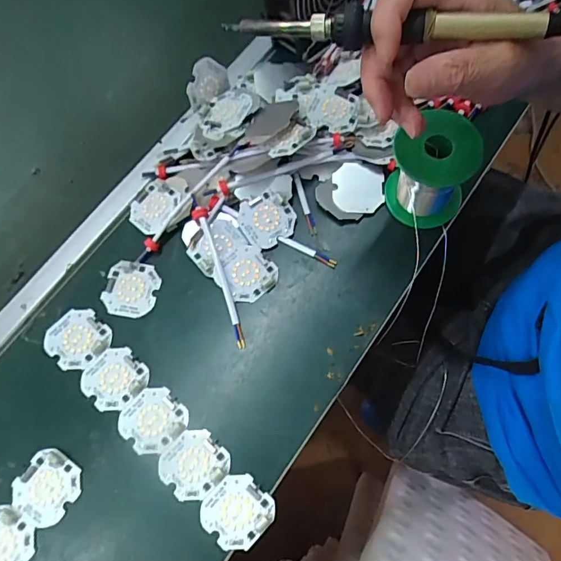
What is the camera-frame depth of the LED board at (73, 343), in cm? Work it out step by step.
Edge pixels: (58, 366), (107, 324)
Actual size parallel to the image plane ≈ 5.3 cm
Size in pixels = √((107 - 58)² + (366 - 324)²) = 65 px
Focal length ≈ 440 px
Distance from the camera = focal length · actual size / size in pixels = 440 · 5.3 / 65 = 35.9 cm
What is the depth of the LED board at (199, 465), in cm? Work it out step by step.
Edge pixels: (175, 497), (225, 448)
Actual size parallel to the image plane ≈ 5.3 cm
Size in pixels = √((225 - 175)² + (497 - 448)²) = 70 px
Distance from the camera = focal length · actual size / size in pixels = 440 · 5.3 / 70 = 33.3 cm
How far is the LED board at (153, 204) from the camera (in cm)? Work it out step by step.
Edge pixels: (184, 186), (145, 235)
Actual size parallel to the image plane ≈ 5.6 cm
Size in pixels = √((184 - 145)² + (235 - 186)²) = 63 px
Distance from the camera = focal length · actual size / size in pixels = 440 · 5.6 / 63 = 39.1 cm
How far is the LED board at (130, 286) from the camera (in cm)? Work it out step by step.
Edge pixels: (138, 262), (123, 317)
Actual size parallel to the image plane ≈ 4.9 cm
Size in pixels = √((138 - 123)² + (317 - 262)²) = 57 px
Distance from the camera = focal length · actual size / size in pixels = 440 · 4.9 / 57 = 37.8 cm
